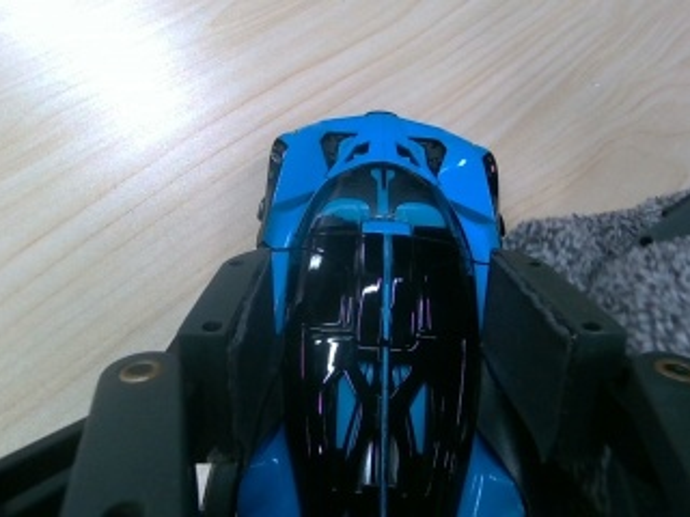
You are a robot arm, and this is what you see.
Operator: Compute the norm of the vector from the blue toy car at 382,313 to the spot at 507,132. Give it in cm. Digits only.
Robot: 12.4
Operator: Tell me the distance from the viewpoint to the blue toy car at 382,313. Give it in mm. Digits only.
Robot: 86
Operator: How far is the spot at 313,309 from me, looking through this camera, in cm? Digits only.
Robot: 9.0
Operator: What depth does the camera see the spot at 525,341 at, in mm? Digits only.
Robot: 79
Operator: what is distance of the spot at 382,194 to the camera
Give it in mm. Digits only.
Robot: 117
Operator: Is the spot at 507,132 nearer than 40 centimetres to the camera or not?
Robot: Yes.
